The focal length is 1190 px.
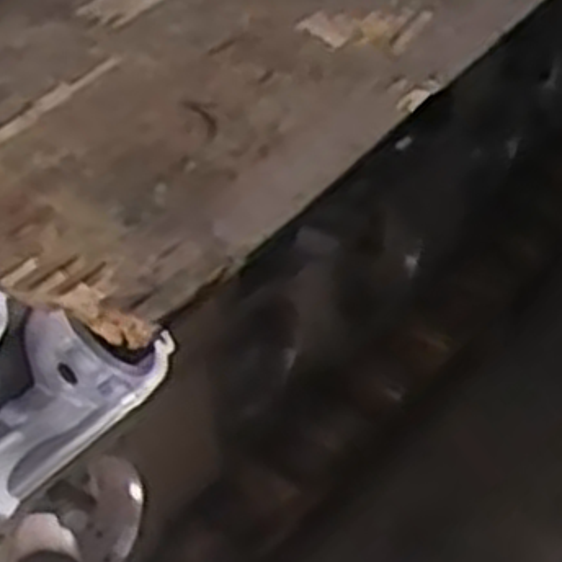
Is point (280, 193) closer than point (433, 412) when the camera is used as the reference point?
Yes

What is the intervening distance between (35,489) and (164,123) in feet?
1.092

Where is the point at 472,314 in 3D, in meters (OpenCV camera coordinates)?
(0.227, 0.040, 1.390)

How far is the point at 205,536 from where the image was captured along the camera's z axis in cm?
117.6

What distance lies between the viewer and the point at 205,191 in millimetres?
994

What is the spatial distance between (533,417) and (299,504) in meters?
0.311

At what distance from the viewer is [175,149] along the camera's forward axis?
104.0cm

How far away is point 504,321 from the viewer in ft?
4.652

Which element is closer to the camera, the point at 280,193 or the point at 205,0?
the point at 280,193

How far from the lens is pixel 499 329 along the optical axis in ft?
4.615

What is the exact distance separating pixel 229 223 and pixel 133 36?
0.362 meters

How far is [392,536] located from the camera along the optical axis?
1.256 m

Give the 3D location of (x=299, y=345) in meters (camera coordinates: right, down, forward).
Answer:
(0.020, 0.067, 1.241)

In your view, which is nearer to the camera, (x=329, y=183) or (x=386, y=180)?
(x=329, y=183)

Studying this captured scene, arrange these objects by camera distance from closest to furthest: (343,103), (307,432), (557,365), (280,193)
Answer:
(280,193), (343,103), (307,432), (557,365)

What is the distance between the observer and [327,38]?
3.807 feet

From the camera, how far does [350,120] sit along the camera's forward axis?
3.443ft

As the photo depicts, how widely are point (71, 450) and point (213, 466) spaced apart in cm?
23.3

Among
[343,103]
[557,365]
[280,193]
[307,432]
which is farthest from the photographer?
[557,365]

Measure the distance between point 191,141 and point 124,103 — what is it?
10.7 cm

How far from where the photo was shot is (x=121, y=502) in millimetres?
1055

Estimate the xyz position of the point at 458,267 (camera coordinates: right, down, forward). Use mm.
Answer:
(212, -17, 1409)

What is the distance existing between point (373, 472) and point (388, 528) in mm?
61
